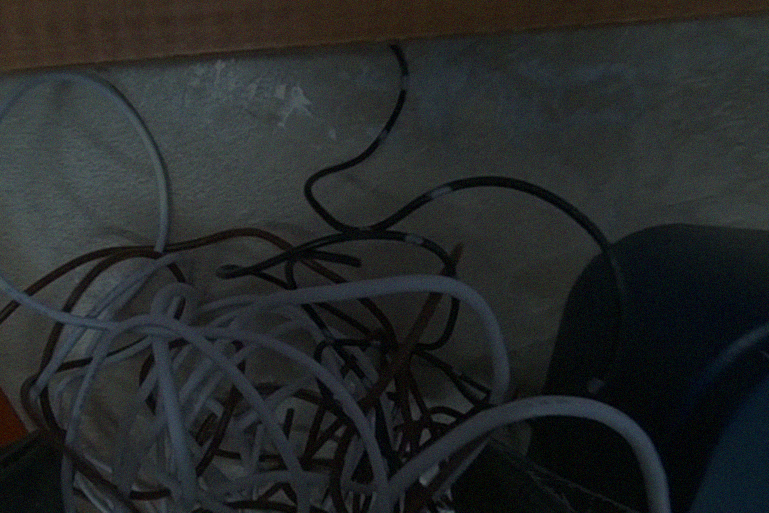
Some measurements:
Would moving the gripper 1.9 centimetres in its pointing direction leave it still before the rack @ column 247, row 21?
Yes.
